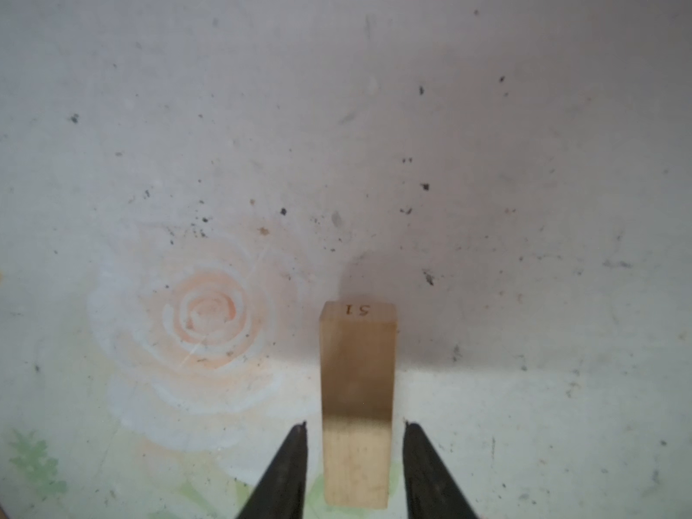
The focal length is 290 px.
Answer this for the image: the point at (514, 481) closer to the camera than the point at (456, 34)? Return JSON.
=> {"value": false}
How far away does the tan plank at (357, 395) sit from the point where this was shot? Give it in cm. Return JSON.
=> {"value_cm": 9.9}
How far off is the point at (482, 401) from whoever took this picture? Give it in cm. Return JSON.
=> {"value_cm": 11.3}
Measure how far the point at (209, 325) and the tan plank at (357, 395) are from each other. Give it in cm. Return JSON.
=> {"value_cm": 6.4}
